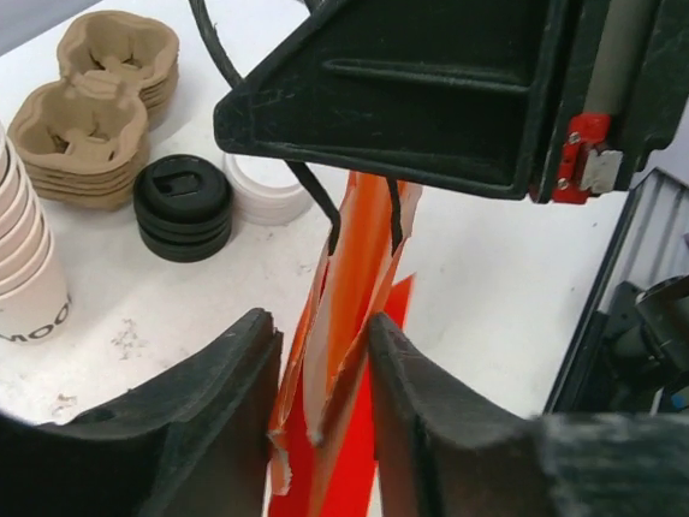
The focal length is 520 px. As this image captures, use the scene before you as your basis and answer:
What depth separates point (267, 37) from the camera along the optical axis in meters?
0.688

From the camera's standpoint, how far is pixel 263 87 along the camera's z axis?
128mm

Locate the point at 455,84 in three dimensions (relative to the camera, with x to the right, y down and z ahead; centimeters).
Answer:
(2.4, -3.8, 11.5)

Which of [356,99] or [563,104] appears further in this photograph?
[356,99]

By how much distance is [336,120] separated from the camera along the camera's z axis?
5.04 inches

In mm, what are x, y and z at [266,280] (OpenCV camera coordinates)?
(-76, 22, 506)

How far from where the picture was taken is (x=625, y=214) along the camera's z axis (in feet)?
2.145

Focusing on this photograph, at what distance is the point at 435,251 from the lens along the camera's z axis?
0.565 m

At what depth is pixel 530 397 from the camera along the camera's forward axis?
1.639 ft

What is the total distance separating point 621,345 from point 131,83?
53.6cm

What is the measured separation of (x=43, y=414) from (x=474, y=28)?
0.433 metres

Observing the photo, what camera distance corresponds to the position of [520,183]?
0.116 m

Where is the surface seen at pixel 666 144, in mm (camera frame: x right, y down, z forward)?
(64, -23, 103)

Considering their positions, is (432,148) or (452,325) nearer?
(432,148)

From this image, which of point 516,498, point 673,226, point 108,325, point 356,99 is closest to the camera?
point 516,498

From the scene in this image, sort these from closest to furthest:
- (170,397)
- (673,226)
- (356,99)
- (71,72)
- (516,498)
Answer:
(516,498)
(170,397)
(356,99)
(71,72)
(673,226)

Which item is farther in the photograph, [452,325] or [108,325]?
[452,325]

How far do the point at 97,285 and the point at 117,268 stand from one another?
2.3cm

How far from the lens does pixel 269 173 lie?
0.495m

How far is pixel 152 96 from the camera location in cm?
51.0

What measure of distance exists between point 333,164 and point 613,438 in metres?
0.107

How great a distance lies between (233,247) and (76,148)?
0.173 metres

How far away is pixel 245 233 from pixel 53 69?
12.15 inches
